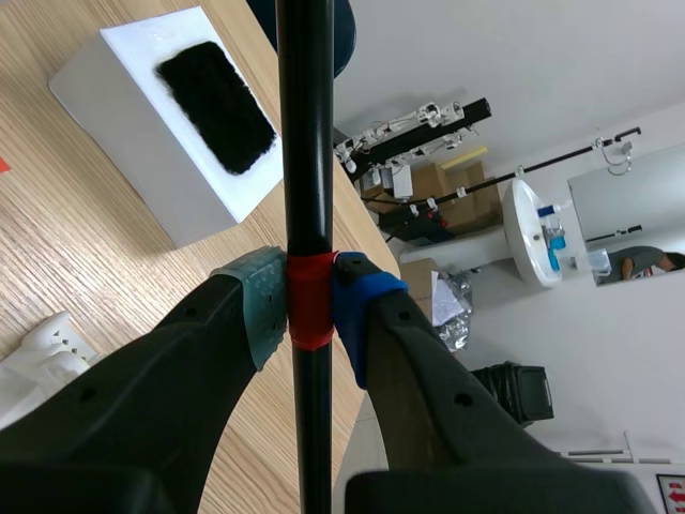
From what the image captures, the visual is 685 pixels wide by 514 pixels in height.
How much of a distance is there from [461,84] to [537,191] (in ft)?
3.53

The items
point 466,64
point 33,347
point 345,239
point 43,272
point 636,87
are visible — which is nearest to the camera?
point 33,347

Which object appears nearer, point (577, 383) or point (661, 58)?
point (661, 58)

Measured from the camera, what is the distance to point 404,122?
1871 millimetres

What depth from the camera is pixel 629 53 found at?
1.79 metres

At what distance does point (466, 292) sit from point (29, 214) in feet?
7.59

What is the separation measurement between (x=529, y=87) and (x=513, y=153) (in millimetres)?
643

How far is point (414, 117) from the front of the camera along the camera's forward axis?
1.83 m

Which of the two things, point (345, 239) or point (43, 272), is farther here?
point (345, 239)

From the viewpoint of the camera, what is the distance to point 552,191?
258.9cm

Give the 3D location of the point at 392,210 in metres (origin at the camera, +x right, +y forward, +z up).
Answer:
(0.240, 2.335, 0.246)

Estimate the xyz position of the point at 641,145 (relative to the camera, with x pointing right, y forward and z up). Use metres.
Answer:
(1.648, 2.327, 0.618)

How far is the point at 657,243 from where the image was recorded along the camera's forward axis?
224.6 cm

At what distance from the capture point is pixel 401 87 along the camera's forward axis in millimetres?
1894

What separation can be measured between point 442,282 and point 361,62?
120.6 centimetres

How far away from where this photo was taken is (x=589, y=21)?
1612 mm

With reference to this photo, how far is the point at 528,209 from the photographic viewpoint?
231.7 cm

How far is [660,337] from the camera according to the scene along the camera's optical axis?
218.1 cm

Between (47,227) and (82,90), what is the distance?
102 mm

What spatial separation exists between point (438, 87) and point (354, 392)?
170.7 centimetres

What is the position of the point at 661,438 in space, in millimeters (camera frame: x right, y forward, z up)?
(1610, 2124, -947)

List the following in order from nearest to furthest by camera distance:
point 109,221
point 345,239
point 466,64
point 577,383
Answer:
point 109,221, point 345,239, point 466,64, point 577,383

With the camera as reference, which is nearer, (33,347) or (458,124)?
(33,347)
